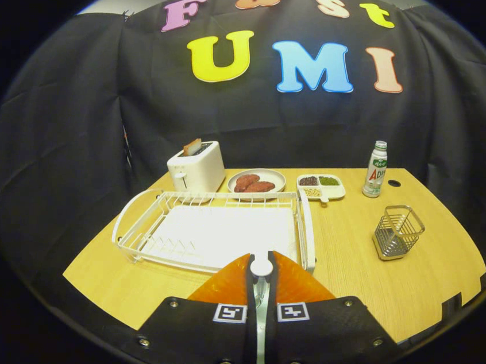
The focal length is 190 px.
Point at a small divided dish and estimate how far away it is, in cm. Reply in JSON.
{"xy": [321, 188], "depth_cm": 58.1}
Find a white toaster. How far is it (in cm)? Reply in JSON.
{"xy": [196, 168], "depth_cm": 51.7}
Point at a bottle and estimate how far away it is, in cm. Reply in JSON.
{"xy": [376, 170], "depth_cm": 47.9}
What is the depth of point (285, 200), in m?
0.547
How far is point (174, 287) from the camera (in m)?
0.277
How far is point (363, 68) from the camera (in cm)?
64.4
